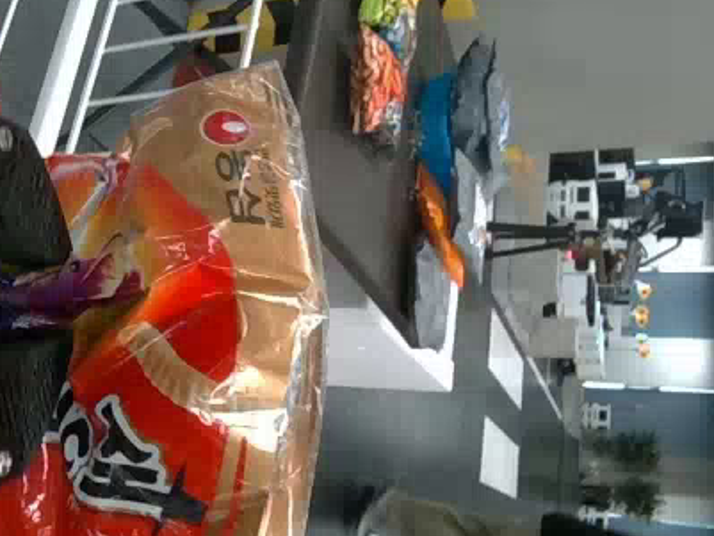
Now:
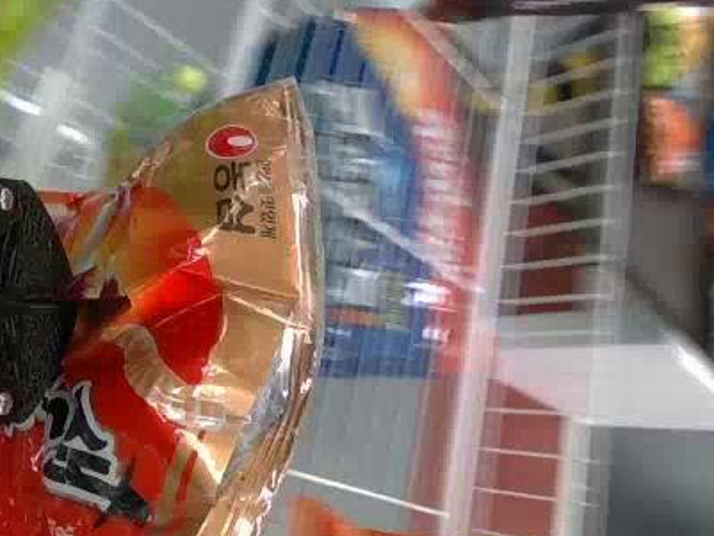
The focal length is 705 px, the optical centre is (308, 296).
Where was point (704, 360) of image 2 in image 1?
[404, 327]
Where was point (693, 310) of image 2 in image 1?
[391, 276]
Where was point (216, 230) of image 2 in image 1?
moved
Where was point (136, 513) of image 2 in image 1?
moved
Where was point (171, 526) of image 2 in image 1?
moved
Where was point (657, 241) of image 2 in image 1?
[364, 199]
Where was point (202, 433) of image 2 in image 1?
moved
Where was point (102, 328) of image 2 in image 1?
moved
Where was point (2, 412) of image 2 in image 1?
on the gripper
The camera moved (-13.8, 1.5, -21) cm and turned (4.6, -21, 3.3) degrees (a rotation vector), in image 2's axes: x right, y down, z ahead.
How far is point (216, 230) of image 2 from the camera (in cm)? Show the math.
In image 1: it moved, so can't triangulate
Depth ≈ 16.7 cm
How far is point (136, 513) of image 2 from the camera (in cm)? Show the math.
In image 1: it moved, so can't triangulate
Depth ≈ 15.8 cm
